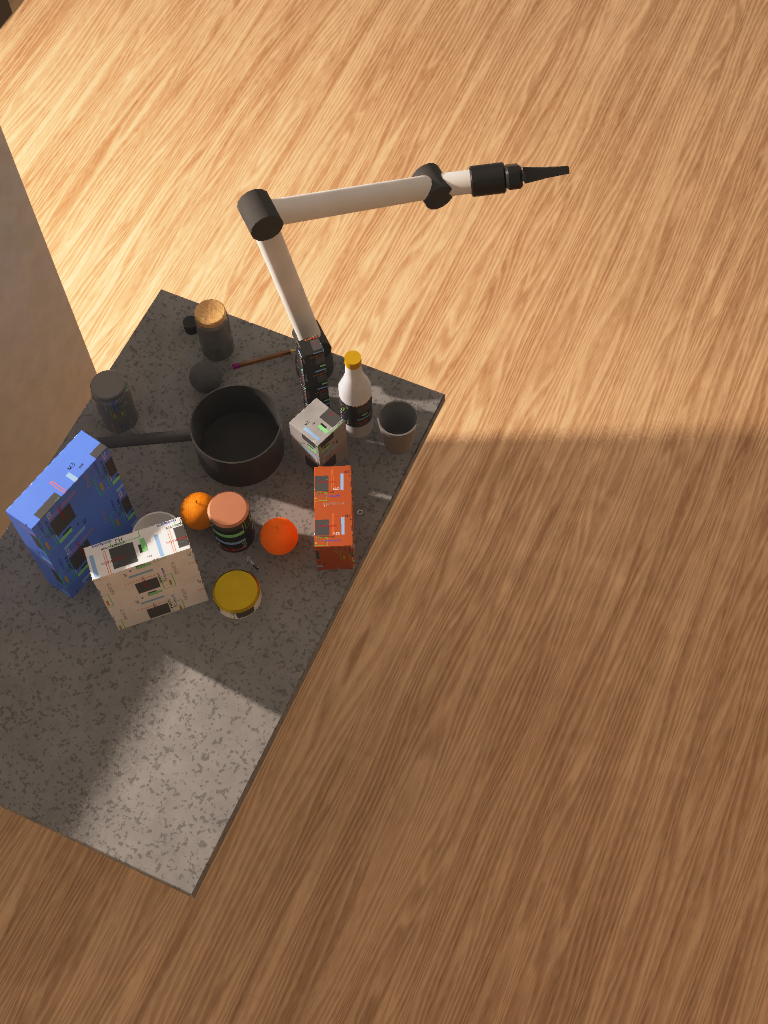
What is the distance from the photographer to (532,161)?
3959 millimetres

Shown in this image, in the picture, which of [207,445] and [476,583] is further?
[476,583]

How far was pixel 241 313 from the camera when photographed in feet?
12.227

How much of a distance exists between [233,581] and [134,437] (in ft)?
1.059

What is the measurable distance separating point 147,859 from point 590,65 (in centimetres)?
296.3

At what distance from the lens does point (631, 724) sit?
3161 millimetres

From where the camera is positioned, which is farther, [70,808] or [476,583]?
[476,583]

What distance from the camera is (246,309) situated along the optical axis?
12.247 feet

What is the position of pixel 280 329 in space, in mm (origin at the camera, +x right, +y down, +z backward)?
(-290, -511, -3700)

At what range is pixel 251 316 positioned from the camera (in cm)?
372.2

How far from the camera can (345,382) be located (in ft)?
7.824

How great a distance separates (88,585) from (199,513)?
0.789ft

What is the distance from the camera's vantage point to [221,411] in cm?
253.2

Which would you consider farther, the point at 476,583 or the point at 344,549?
the point at 476,583

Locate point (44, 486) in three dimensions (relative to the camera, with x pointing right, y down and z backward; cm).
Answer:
(-55.7, -4.2, -216.6)

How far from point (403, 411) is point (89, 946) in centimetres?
143.3

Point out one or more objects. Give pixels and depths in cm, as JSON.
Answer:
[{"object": "jar", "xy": [214, 330], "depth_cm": 251.4}, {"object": "cup", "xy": [397, 425], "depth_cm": 251.4}]

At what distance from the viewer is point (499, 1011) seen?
9.427 feet
